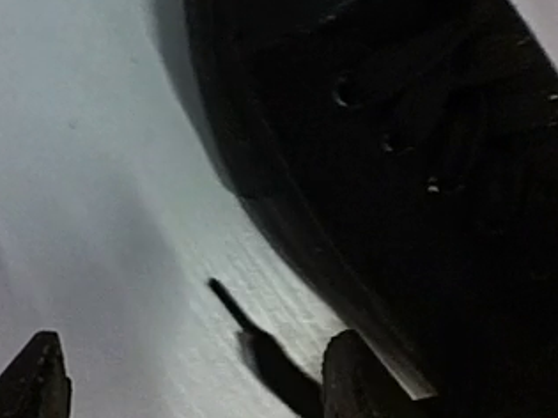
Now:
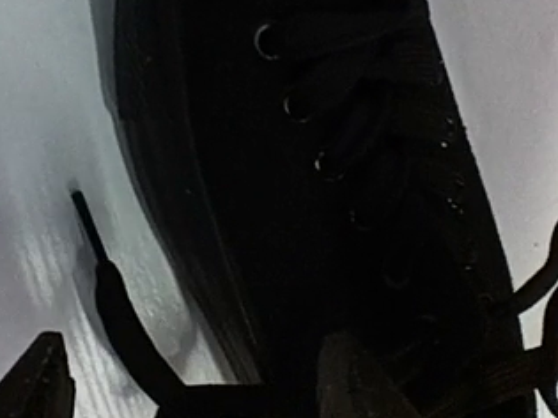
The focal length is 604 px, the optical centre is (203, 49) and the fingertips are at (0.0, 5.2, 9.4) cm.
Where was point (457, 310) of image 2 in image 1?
out of view
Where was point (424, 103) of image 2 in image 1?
[521, 91]
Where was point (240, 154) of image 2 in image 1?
[354, 204]
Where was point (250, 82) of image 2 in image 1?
[343, 137]
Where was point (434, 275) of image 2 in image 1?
out of view
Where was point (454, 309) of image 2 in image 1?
out of view
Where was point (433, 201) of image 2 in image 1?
[553, 188]
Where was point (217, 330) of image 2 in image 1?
[385, 355]
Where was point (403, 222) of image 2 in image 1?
[529, 217]
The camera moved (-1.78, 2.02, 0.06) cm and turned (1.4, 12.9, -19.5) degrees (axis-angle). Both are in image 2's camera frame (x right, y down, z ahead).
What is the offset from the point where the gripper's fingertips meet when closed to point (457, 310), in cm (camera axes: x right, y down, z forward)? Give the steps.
Same point in image 1: out of view, so can't triangulate
Estimated depth ≈ 13.2 cm
Right of the camera ≈ 6.4 cm
Down from the camera ≈ 6.5 cm
From the fingertips = (right, down, depth) - fingertips = (6.4, 6.5, 13.2) - (0.0, 5.2, 9.4) = (6.4, 1.3, 3.8) cm
Between the fingers? no
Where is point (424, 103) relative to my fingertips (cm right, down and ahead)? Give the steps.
Same point in image 1: (521, 91)
Lens distortion: too large to triangulate
Estimated depth ≈ 14.5 cm
Right of the camera ≈ 5.6 cm
Down from the camera ≈ 1.4 cm
From the fingertips = (right, down, depth) - fingertips = (5.6, 1.4, 14.5) - (0.0, 5.2, 9.4) = (5.6, -3.8, 5.1) cm
Between the fingers? no
